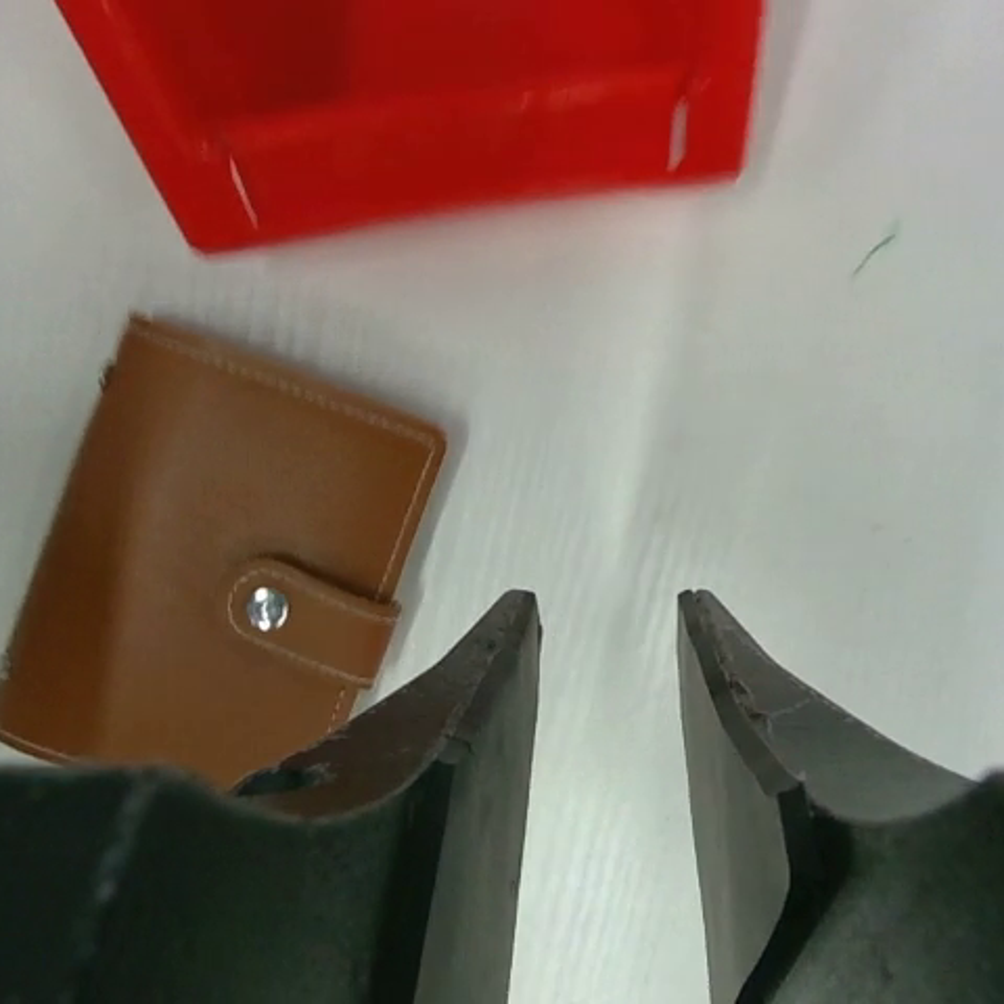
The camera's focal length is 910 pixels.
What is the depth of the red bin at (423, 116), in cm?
17.2
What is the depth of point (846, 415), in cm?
23.6
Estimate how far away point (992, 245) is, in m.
0.235
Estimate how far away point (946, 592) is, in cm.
24.3
